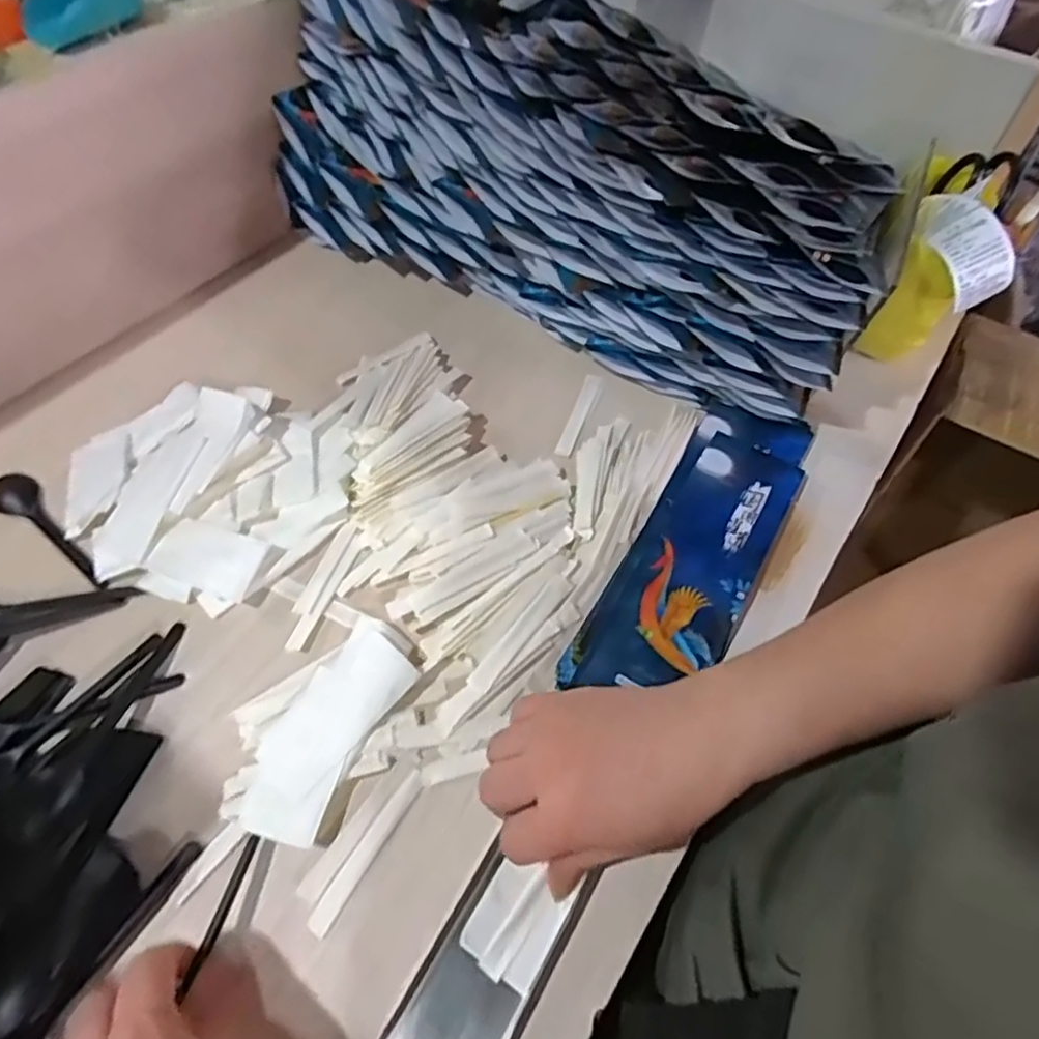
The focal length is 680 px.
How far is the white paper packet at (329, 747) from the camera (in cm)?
41.2
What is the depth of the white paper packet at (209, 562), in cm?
47.2
